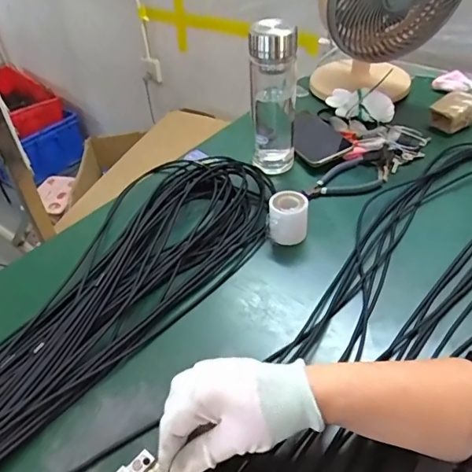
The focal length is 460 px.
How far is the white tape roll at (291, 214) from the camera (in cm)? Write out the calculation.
Edge pixels: (288, 190), (288, 245)
True size: about 7.1 cm
Size in the image = 245 - 190 = 55 px
Distance from the camera = focal length * true size / size in the image = 460 * 7.1 / 55 = 59.4 cm
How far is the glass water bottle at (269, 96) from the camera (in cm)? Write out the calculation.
Edge pixels: (272, 18), (272, 175)
True size: about 22.9 cm
Size in the image = 175 - 18 = 157 px
Distance from the camera = focal length * true size / size in the image = 460 * 22.9 / 157 = 67.1 cm
